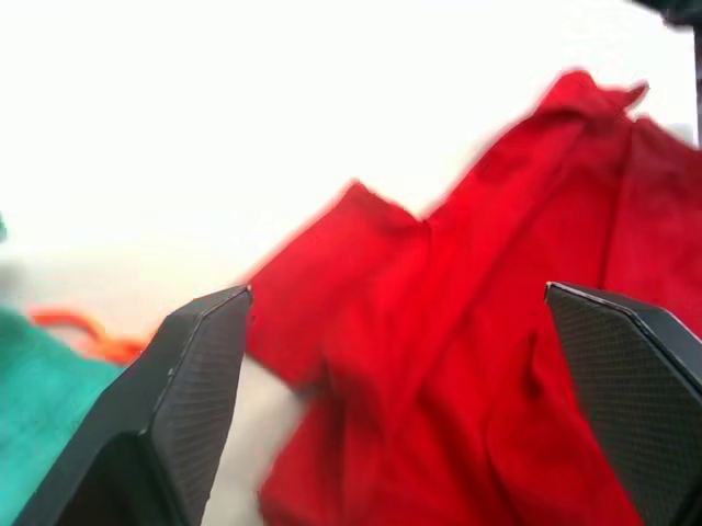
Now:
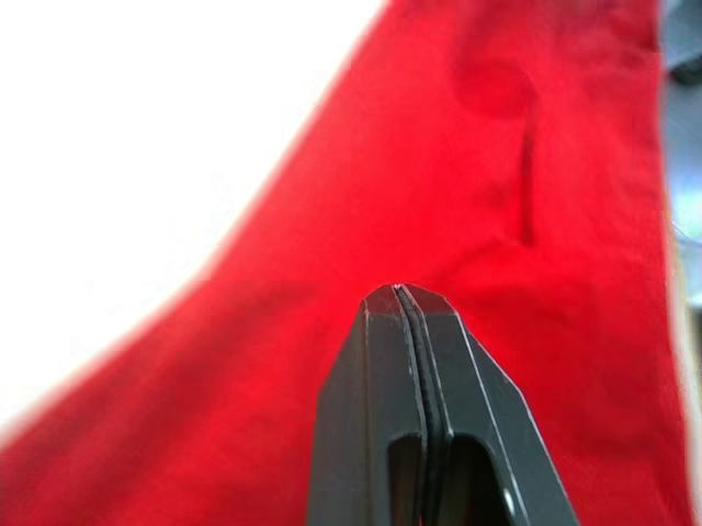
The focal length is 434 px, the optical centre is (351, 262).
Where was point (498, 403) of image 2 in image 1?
on the gripper
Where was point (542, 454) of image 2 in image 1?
on the gripper
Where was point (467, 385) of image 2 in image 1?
on the gripper
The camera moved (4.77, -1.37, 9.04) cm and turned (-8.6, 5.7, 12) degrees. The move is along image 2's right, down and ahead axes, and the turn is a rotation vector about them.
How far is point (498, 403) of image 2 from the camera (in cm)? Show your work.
Match in image 1: it moves with the camera, so can't triangulate
Estimated depth: about 6.1 cm
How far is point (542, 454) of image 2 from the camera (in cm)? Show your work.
Match in image 1: it moves with the camera, so can't triangulate
Estimated depth: about 5.6 cm
